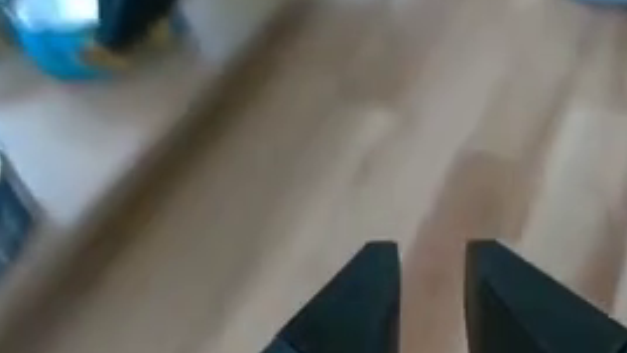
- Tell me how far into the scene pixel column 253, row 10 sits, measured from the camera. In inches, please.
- 16.3 inches or so.
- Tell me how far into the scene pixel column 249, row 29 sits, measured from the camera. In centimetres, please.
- I'd estimate 40.0 centimetres.
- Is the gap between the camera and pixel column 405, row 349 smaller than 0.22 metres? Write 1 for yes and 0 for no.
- 0
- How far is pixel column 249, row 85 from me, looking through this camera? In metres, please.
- Estimated at 0.438 metres.
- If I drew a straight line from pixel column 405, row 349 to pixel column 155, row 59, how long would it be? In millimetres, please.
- 199 millimetres
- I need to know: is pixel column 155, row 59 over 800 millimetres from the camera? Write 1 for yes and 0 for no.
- 0
